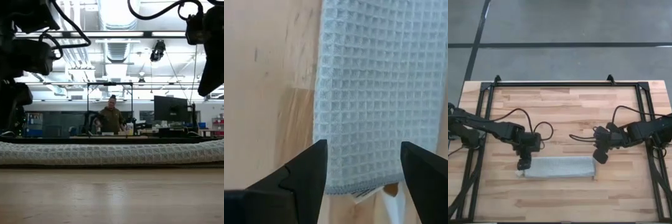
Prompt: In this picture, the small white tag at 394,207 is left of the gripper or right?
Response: Right.

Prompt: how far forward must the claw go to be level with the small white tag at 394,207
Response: 4.5 cm.

